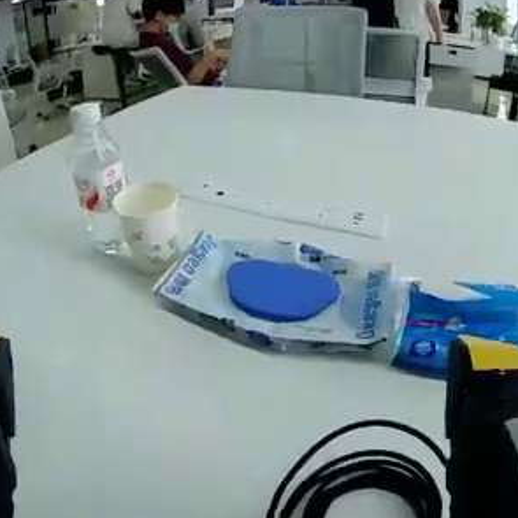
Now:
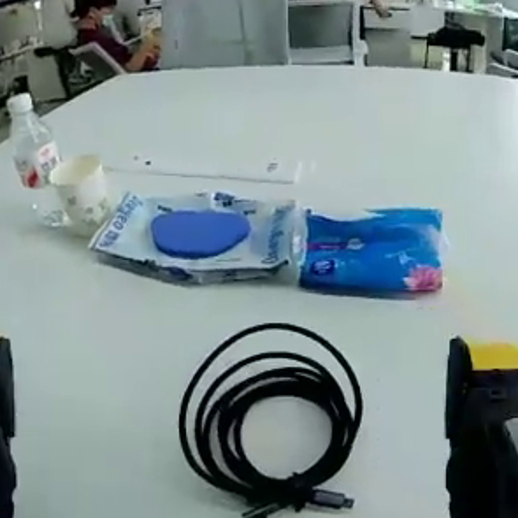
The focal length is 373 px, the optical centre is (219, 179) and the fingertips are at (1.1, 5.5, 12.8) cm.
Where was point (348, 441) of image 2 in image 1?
out of view
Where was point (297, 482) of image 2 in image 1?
out of view
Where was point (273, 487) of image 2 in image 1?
out of view
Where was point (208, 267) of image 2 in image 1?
[295, 336]
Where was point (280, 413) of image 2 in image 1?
[365, 507]
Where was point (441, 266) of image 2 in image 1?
out of view
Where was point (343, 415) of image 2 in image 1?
[431, 513]
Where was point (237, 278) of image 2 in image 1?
[326, 350]
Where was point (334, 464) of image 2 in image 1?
out of view
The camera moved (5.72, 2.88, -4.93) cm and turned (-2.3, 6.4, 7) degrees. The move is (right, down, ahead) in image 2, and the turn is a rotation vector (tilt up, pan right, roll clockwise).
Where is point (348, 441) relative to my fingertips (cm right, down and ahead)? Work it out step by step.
Same point in image 1: out of view, so can't triangulate
Estimated depth ~ 18.7 cm
Right of the camera ~ 8.4 cm
Down from the camera ~ 17.1 cm
Offset = (right, down, depth) - fingertips = (8.4, 17.1, 18.7) - (1.1, 5.5, 12.8) = (7.3, 11.6, 5.9) cm
Would the fingertips close on that exact spot? no
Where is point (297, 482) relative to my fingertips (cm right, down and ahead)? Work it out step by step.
Same point in image 1: out of view, so can't triangulate
Estimated depth ~ 16.8 cm
Right of the camera ~ 4.8 cm
Down from the camera ~ 18.6 cm
Offset = (right, down, depth) - fingertips = (4.8, 18.6, 16.8) - (1.1, 5.5, 12.8) = (3.7, 13.1, 4.0) cm
Would the fingertips close on that exact spot? no
